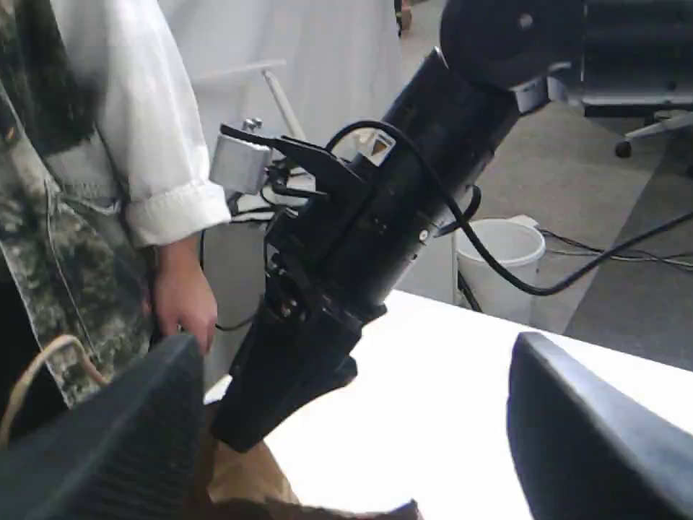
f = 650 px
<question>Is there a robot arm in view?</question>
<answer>Yes, there is.</answer>
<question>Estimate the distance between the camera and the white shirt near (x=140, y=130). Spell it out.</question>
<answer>Sixty centimetres.</answer>
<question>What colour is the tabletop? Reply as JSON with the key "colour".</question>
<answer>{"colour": "white"}</answer>
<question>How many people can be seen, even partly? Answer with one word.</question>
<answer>One</answer>
